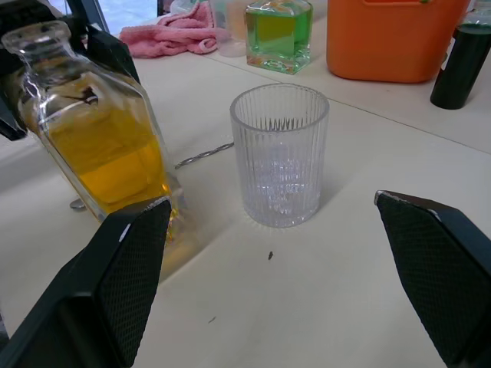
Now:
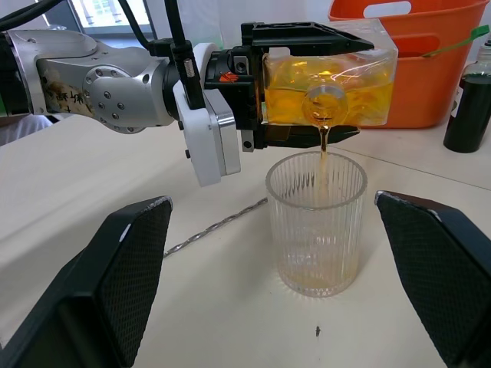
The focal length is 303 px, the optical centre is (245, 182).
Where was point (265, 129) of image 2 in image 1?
moved
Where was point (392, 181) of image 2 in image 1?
[372, 131]
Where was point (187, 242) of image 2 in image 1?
hidden
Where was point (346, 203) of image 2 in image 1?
[305, 130]
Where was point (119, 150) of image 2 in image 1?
hidden
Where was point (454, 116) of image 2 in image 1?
[443, 69]
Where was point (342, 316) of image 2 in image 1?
[299, 246]
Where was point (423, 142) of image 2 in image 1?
[411, 96]
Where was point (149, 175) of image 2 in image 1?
hidden
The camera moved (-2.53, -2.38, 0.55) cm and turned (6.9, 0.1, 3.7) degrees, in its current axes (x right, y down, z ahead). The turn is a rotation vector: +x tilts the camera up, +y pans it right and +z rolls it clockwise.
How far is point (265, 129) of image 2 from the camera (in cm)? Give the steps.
Match in image 1: it moved, so can't triangulate
Depth by eye ≈ 22.5 cm
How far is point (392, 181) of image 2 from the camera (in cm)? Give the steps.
Match in image 1: (372, 131)
Lens distortion: small
Without the rotation = (372, 131) rotated by (-6.9, -0.1, -3.7) degrees = (367, 160)
Shift in x = 367 - 392 = -25 px
Pixels from centre = 367 - 245 = 122 px
Depth = (focal length × move right - pixels from centre × move ahead) / shift = (303 × (-2.53) - 122 × 0.55) / (-25) = (-766.59 - 67.1) / (-25) = -833.69 / (-25) = 33.3 cm
